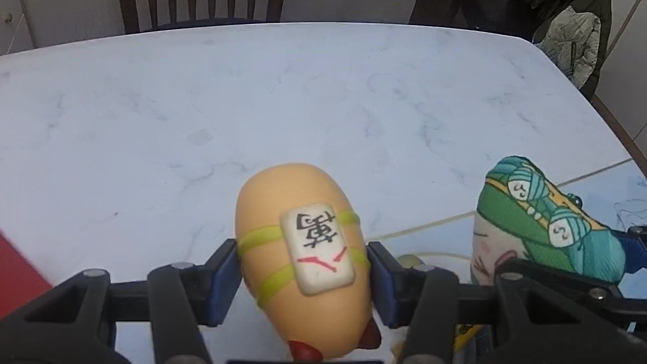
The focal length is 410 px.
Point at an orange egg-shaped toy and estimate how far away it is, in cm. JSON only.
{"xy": [301, 246], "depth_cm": 13.0}
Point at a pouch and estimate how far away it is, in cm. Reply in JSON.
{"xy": [532, 224], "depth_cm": 15.2}
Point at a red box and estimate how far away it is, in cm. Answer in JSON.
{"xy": [5, 273], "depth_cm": 16.0}
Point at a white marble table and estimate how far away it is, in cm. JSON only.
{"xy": [151, 110], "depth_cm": 36.7}
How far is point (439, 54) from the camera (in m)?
0.503
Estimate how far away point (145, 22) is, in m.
0.974
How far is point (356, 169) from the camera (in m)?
0.359
